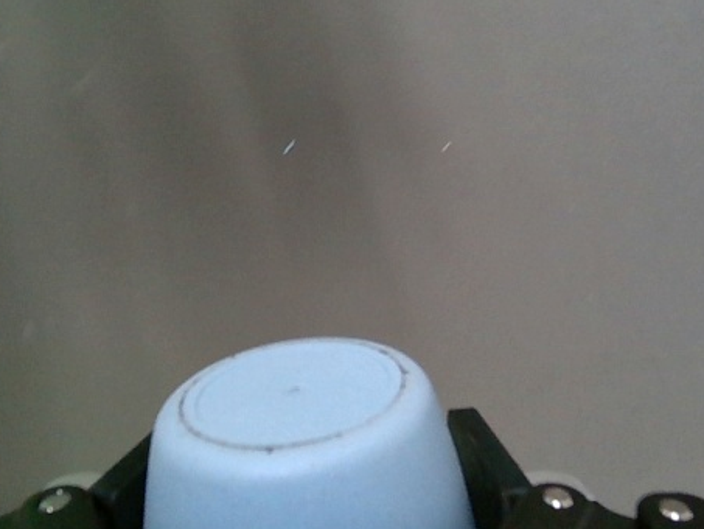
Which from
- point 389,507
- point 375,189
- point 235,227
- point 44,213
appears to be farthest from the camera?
point 44,213

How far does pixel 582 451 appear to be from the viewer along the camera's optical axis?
0.463 metres

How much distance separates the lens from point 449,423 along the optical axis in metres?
0.148

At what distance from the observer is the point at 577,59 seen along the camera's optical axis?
453 millimetres

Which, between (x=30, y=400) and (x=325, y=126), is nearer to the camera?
(x=325, y=126)

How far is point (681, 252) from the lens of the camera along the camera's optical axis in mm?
431

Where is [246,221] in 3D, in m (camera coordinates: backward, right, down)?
(-0.571, -0.100, -0.041)

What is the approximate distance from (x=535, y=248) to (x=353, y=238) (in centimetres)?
15.4

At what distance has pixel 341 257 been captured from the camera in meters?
0.535

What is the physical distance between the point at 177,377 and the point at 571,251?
39.1 centimetres

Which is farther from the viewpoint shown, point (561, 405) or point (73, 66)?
point (73, 66)

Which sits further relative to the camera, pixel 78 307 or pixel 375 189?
pixel 78 307

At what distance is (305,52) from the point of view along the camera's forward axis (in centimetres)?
54.3

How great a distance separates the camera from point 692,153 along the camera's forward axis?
16.75 inches

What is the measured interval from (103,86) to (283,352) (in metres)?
0.595

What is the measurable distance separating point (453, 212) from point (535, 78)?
124mm

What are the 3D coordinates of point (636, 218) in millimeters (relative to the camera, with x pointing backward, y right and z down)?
(-442, 211, -34)

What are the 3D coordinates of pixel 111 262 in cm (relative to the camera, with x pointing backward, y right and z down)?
(-63.7, -25.5, -0.3)

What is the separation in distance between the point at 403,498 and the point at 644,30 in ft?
1.451

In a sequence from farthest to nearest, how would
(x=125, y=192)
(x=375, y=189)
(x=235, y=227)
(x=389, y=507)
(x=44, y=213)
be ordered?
(x=44, y=213), (x=125, y=192), (x=235, y=227), (x=375, y=189), (x=389, y=507)

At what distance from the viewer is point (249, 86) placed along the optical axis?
22.29 inches

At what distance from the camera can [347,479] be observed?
10.5cm

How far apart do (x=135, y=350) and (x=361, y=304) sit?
0.840ft
